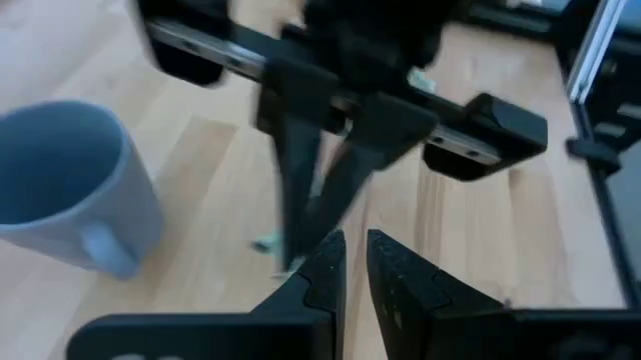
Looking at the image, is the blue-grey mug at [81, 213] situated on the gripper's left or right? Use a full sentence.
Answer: The side of the gripper that the blue-grey mug at [81, 213] is on is the left.
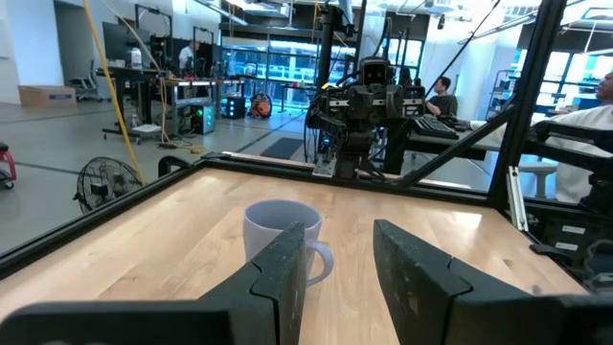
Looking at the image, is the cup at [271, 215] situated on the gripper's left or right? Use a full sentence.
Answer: The side of the gripper that the cup at [271, 215] is on is the left.
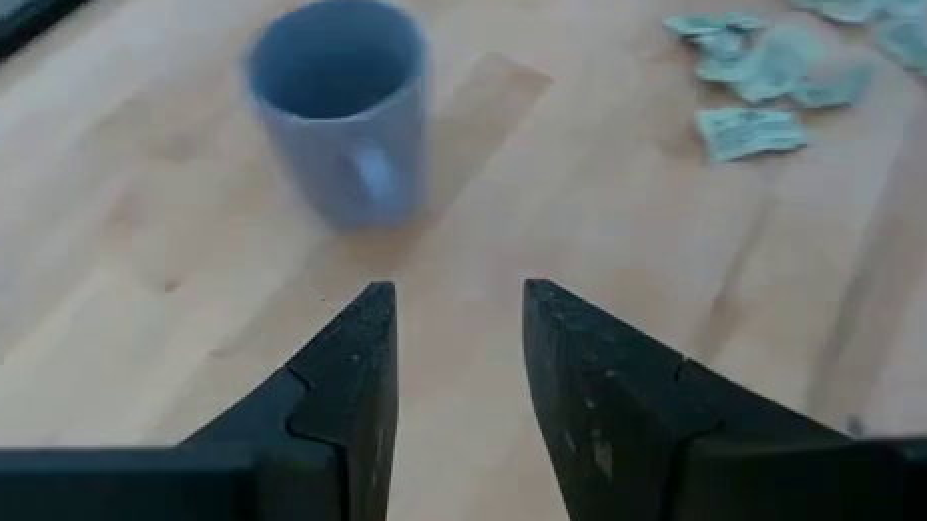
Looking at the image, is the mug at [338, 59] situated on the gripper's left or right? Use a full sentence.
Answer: The side of the gripper that the mug at [338, 59] is on is the left.
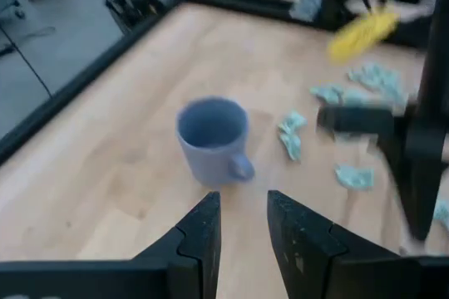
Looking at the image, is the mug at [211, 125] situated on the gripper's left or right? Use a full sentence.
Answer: The side of the gripper that the mug at [211, 125] is on is the left.
